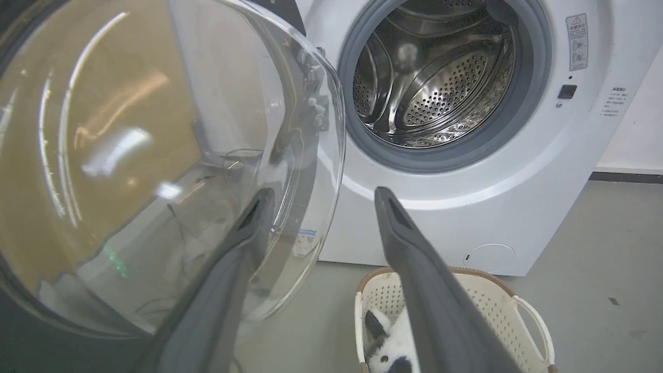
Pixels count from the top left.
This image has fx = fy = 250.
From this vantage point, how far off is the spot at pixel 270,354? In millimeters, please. 536 mm.
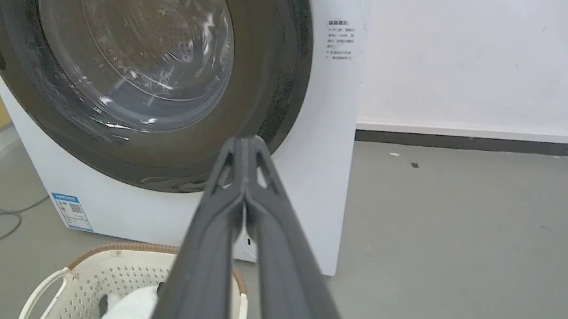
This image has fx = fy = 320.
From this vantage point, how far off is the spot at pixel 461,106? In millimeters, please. 928 mm.
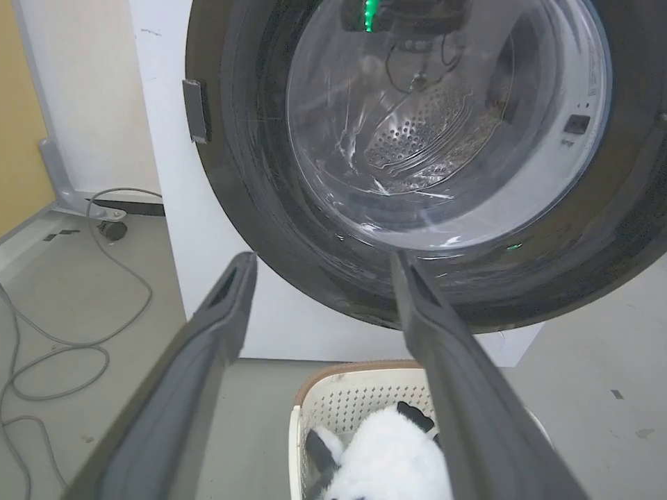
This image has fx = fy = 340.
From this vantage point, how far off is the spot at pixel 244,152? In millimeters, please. 374 mm.
